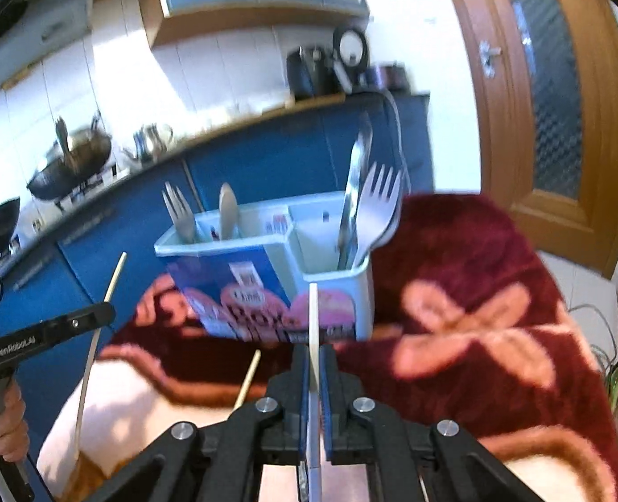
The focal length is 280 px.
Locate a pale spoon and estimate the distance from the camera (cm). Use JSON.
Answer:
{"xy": [228, 213], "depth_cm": 23.6}

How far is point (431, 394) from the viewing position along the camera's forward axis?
160mm

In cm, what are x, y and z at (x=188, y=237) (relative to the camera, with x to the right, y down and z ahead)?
(-12.9, -1.7, 27.5)

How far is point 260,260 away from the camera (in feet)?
0.611

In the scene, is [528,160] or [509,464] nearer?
[509,464]

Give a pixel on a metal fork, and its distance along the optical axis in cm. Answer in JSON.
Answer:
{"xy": [178, 216], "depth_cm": 25.8}

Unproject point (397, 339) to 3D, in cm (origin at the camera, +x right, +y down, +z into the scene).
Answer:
(7.4, 7.3, 21.2)

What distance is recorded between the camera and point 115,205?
52.1 centimetres

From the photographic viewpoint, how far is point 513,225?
303mm

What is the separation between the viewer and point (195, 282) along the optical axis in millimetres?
223

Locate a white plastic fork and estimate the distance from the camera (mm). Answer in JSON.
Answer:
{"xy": [377, 200], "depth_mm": 189}

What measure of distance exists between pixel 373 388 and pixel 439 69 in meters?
1.485

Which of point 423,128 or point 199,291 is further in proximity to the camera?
point 423,128

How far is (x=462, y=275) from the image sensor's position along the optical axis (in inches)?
10.18

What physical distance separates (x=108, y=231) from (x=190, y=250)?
1.645 ft

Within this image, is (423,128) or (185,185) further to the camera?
(423,128)

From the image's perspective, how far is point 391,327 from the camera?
0.818 ft

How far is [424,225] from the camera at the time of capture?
0.366 metres

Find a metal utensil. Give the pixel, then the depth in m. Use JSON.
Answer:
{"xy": [355, 187], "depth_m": 0.204}

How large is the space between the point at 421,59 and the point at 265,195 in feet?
3.754

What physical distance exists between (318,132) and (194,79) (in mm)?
663
